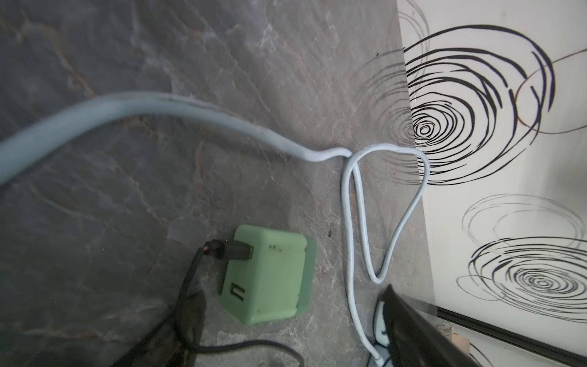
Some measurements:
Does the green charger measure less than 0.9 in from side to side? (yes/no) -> no
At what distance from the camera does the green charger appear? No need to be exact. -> I'd estimate 4 in.
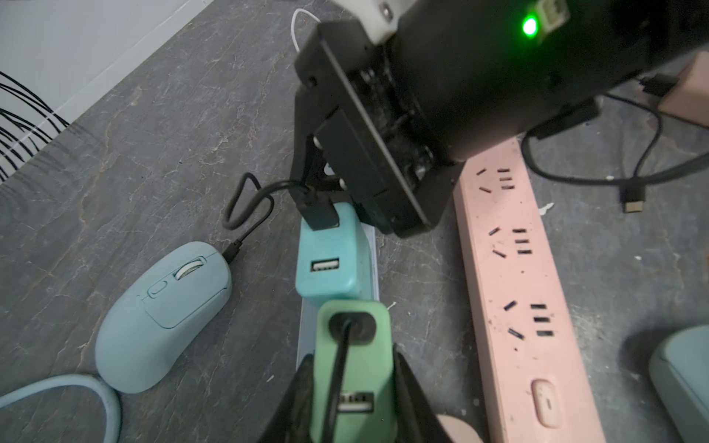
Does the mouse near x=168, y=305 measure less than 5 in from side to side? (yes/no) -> yes
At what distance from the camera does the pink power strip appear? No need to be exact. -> I'd estimate 5 in.
